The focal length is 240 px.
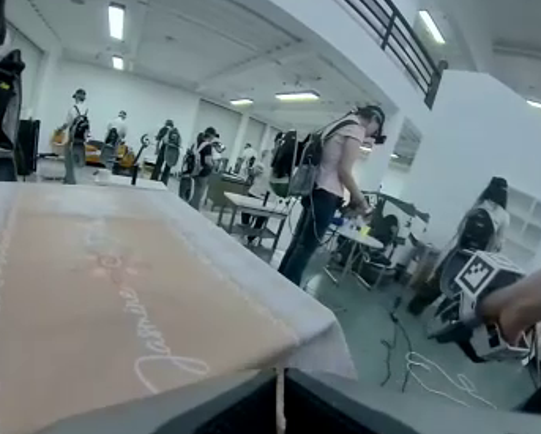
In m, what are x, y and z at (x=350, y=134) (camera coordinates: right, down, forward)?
(0.486, -0.513, 1.403)

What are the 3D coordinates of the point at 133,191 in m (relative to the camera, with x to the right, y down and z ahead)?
(-0.457, -0.093, 0.745)

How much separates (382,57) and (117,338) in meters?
3.610

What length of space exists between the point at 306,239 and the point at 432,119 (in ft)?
11.856

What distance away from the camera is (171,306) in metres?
0.289

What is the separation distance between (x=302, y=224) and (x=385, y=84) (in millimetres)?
2551

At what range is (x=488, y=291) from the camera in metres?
0.258

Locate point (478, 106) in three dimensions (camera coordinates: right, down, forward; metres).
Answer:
(3.160, -1.835, 2.846)

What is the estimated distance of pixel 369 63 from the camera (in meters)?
2.575

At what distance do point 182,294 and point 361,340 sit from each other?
1705 millimetres

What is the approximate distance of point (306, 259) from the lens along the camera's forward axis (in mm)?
1617

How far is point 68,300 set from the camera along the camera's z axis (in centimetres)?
23.2

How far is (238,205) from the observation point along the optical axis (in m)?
2.430

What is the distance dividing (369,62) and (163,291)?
3306 millimetres

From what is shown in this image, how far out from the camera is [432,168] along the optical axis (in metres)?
3.335

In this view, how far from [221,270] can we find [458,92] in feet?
15.476

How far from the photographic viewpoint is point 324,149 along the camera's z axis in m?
1.467

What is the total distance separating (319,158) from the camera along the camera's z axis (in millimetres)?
1475
